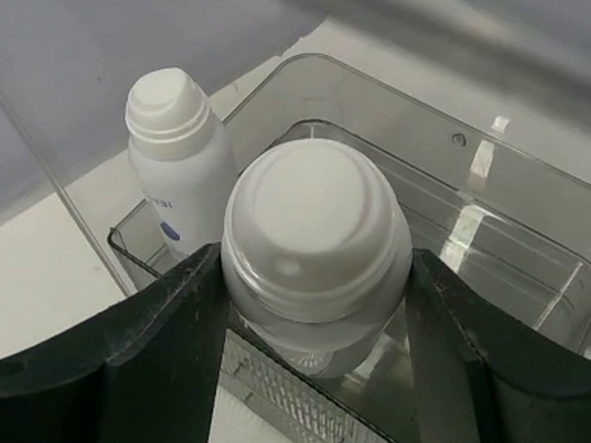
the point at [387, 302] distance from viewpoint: 128 mm
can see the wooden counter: no
